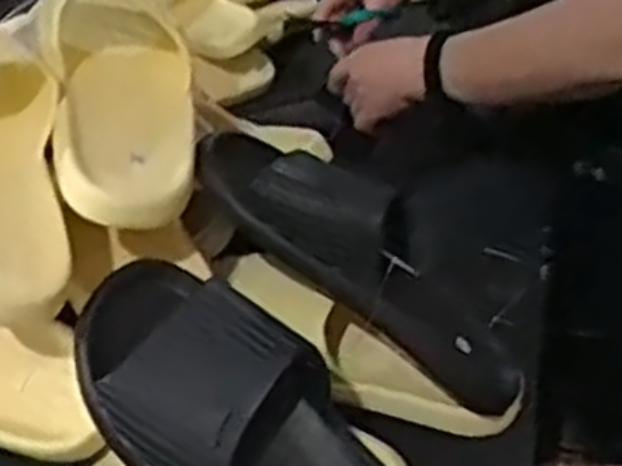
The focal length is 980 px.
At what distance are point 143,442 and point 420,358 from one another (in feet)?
0.69

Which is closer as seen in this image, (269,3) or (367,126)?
(367,126)

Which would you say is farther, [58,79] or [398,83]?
[398,83]

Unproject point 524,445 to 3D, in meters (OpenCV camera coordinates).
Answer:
(0.150, 0.149, 0.676)

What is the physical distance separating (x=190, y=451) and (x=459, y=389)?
8.58 inches

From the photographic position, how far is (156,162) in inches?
24.48

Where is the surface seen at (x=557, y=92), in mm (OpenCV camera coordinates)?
(221, -126, 873)

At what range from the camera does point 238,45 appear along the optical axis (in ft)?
4.28

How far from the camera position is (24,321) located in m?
0.55

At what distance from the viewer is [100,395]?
546mm

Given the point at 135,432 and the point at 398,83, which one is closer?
the point at 135,432

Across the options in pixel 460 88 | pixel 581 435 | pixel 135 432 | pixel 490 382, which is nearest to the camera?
pixel 135 432

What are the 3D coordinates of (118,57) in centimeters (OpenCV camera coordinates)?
(-13.6, -12.4, 70.6)

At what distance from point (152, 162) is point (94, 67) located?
4.52 inches

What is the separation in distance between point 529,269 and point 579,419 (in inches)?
13.36

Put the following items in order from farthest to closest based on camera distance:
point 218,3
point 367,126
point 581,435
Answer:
point 218,3 → point 581,435 → point 367,126

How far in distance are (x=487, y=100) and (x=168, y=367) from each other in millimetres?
471

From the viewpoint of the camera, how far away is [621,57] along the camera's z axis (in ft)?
2.62

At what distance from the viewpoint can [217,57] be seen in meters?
1.33

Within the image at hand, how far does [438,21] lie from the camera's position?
1.23 m

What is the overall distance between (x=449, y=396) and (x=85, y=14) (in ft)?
1.23

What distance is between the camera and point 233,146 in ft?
2.11

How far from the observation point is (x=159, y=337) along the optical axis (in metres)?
0.58
